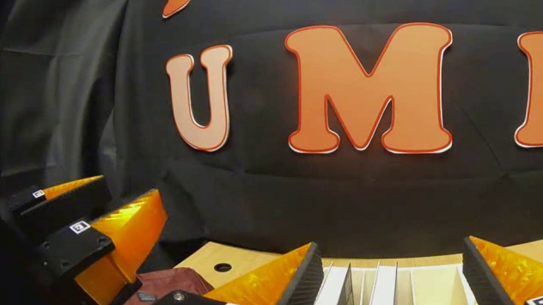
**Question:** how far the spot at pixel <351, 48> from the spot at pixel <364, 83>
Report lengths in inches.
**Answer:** 3.4

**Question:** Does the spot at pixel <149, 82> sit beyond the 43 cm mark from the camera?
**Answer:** Yes

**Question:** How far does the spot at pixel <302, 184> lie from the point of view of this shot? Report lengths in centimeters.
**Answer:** 64.4

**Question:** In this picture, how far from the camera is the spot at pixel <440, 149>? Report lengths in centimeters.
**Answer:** 46.8

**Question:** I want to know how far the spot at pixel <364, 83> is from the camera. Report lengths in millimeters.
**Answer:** 495

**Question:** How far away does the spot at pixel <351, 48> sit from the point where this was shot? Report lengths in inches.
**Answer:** 19.4

